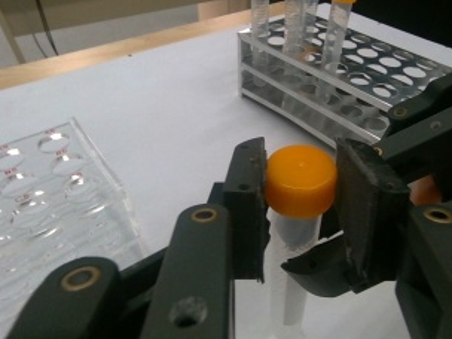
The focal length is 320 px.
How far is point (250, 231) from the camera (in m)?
0.078
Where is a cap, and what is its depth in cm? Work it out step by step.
Location: (301, 176)
Opposite edges: (301, 146), (301, 217)
Span in the image = 217 − 146 = 71 px
Physical span ≈ 2.3 cm
Distance = focal length × physical span / span in the image = 320 × 2.3 / 71 = 10.4 cm
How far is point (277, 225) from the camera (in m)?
0.104
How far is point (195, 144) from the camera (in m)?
0.301
